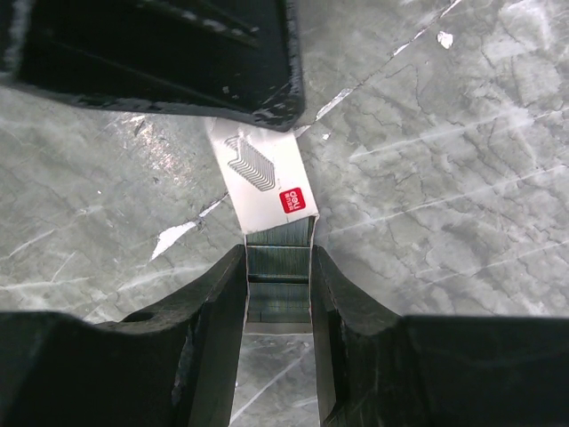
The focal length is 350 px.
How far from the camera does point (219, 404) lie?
0.09 meters

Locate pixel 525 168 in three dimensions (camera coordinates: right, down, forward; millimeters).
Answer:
(102, -19, 150)

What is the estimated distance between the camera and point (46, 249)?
0.490ft

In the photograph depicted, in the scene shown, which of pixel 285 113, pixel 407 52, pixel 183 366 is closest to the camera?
pixel 183 366

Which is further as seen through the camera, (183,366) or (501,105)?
(501,105)

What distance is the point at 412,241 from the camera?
6.07 inches

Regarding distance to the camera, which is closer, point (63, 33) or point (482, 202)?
point (63, 33)

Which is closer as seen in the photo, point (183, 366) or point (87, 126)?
point (183, 366)

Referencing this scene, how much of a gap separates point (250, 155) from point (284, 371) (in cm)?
10.2

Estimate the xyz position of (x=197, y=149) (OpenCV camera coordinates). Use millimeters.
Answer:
(-38, -25, 144)

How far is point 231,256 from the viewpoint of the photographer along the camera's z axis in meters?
0.13

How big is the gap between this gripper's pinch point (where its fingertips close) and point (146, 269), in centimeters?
5.8

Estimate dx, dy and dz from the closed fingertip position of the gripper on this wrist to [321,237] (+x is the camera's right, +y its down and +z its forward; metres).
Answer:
(0.019, -0.007, 0.003)

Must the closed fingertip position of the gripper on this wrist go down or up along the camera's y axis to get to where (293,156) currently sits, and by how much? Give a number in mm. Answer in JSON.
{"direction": "up", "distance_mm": 39}

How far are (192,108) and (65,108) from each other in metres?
0.08

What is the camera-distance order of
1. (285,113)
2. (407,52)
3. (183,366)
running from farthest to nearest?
1. (407,52)
2. (285,113)
3. (183,366)

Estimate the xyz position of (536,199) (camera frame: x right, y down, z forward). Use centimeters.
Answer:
(10.8, -0.5, 15.3)

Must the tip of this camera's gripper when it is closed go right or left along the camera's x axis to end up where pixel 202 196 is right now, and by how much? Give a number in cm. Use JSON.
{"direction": "left", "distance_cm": 3.2}

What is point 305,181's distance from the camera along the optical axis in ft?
0.43

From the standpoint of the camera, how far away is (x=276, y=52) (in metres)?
0.09

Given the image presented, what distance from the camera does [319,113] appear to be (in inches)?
5.64

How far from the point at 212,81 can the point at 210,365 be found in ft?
0.23

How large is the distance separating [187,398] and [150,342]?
0.03m

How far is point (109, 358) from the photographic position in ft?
0.14

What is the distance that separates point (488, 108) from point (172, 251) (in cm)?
14.7

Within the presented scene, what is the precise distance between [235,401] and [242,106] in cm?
13.7

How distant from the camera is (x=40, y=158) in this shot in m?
0.14
